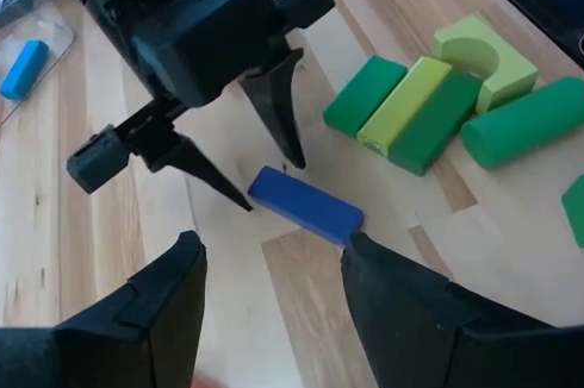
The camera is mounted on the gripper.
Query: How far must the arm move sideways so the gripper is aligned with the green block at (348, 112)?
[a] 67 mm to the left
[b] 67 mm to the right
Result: b
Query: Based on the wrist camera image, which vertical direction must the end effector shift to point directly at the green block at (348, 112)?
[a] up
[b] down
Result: a
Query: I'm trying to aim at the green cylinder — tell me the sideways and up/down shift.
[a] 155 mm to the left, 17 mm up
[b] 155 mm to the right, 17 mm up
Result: b
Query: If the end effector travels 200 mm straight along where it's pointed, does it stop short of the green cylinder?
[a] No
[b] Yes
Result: a
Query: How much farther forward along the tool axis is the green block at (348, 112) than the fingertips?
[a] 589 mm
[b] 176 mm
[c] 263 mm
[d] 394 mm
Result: b
